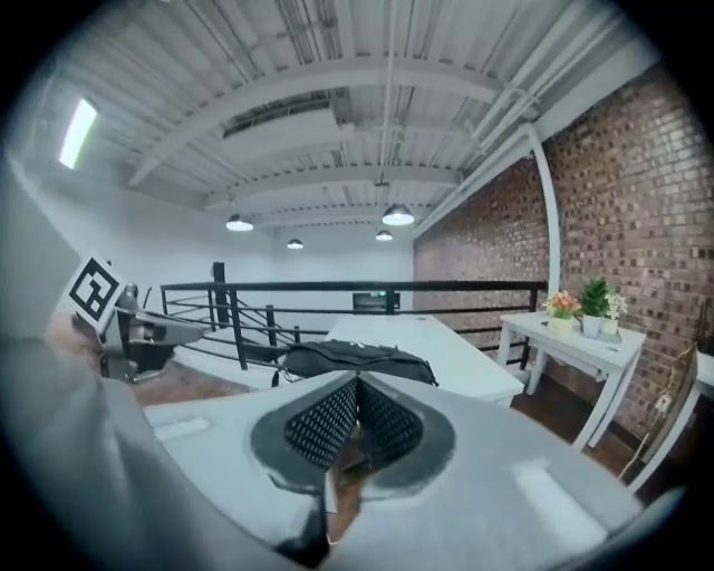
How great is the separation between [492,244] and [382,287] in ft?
6.62

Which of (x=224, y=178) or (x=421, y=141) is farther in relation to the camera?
(x=224, y=178)

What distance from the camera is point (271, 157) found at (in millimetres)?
1875

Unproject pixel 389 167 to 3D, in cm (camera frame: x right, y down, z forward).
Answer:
(55.1, -215.9, 268.2)

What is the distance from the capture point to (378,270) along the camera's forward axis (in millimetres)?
6212

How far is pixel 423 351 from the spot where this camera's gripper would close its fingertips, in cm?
57.0

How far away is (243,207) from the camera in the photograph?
13.244 ft

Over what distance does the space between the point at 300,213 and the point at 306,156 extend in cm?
258.0

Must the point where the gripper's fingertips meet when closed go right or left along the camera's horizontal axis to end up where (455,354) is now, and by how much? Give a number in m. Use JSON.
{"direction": "right", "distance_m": 0.354}

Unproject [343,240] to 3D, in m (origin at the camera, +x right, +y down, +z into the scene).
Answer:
(-0.618, -1.704, 6.124)

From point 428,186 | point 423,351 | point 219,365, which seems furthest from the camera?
point 428,186

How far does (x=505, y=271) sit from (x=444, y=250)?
6.873ft

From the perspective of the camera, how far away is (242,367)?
143.5 centimetres

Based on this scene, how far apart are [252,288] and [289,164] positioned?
250.8cm

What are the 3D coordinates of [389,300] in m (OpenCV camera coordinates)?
(0.226, 0.109, 1.244)

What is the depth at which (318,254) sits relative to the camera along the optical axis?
6.20 metres

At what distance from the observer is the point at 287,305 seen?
6.10 m

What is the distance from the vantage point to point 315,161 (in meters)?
2.49

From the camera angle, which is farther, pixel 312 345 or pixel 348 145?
pixel 348 145

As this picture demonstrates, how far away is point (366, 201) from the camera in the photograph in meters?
4.39

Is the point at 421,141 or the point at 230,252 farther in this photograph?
the point at 230,252

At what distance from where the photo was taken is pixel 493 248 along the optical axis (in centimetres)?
200.8

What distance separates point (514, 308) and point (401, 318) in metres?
1.16

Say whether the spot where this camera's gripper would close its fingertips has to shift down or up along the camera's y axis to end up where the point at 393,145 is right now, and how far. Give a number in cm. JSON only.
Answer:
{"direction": "up", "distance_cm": 223.1}

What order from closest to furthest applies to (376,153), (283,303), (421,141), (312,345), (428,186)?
(312,345)
(421,141)
(376,153)
(428,186)
(283,303)

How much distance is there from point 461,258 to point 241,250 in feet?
19.27

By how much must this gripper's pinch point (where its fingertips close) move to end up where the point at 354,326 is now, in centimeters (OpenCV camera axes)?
(-2.2, 16.4, 78.8)
